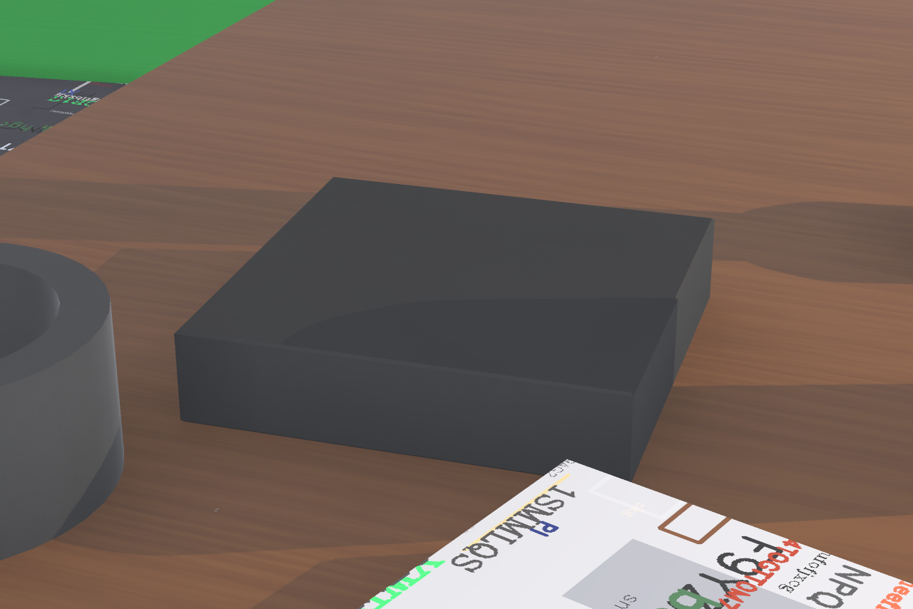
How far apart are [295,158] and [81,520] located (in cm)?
27.5

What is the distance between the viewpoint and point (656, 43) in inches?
34.16

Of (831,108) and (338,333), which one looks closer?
(338,333)

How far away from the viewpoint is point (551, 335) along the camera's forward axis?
51.3 centimetres

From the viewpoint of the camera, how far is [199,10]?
3328mm

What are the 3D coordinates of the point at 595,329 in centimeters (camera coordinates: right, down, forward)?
(3.9, 0.7, 51.7)

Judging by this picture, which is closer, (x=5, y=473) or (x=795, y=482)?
(x=5, y=473)

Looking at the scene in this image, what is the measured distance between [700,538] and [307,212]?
220 mm

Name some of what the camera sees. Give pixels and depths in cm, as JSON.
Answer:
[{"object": "box", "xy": [454, 327], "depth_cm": 51.8}]

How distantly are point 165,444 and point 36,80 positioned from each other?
3042 millimetres

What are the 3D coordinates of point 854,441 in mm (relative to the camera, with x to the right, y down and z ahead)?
(113, 39, 518)

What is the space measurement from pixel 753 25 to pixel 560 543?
0.525 m

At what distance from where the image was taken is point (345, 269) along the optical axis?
21.86 inches

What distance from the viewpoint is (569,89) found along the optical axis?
0.805 metres

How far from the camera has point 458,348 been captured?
50.6cm

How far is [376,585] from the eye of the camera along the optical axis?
1.483 ft

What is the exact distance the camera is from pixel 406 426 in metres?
0.506

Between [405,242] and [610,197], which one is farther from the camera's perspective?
[610,197]
